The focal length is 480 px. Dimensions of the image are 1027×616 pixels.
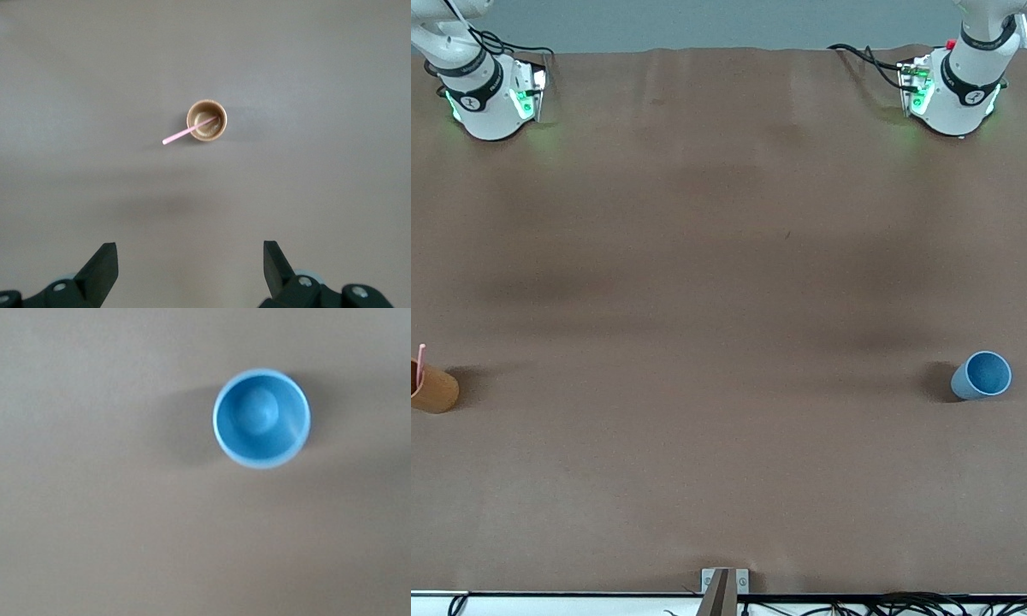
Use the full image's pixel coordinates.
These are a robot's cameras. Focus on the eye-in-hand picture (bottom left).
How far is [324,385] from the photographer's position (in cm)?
48.2

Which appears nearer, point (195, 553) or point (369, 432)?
point (369, 432)

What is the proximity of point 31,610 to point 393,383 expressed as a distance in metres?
0.461

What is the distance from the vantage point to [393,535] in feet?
1.666

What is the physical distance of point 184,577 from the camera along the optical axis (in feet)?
1.728

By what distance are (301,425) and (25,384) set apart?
283 millimetres

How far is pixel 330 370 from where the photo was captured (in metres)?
0.480

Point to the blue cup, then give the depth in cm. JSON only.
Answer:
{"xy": [260, 420], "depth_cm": 48.5}

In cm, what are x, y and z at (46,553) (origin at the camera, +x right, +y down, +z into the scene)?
(-17.2, 10.0, 52.8)

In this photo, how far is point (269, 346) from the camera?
1.569ft

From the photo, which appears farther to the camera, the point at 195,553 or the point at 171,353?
the point at 195,553

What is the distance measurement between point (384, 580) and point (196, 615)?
0.697 ft

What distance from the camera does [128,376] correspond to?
0.489 meters

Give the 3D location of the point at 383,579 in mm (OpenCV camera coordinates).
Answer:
(197, 130, 518)

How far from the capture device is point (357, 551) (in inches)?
20.20

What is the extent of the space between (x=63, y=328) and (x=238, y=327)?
0.173 metres

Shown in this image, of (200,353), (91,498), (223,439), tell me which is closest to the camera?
(223,439)

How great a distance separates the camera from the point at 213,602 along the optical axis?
20.90 inches
